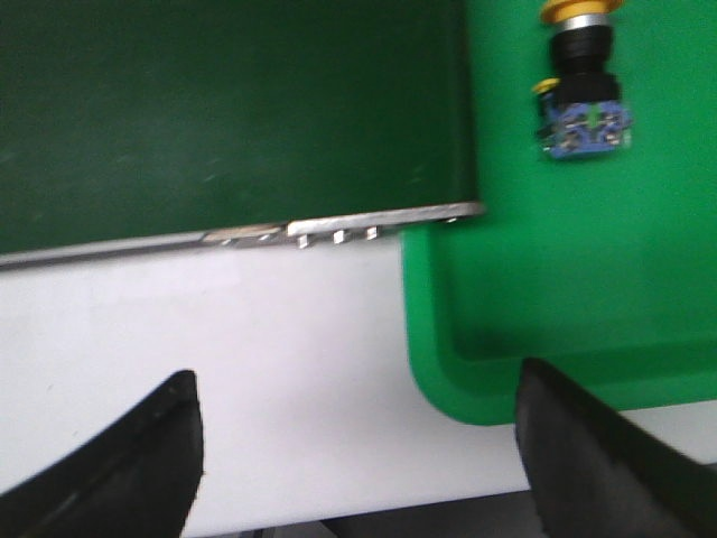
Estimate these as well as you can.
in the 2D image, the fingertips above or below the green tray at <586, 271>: Below.
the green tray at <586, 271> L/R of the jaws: Right.
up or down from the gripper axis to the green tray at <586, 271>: Down.
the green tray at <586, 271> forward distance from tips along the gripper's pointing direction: 16.7 centimeters.
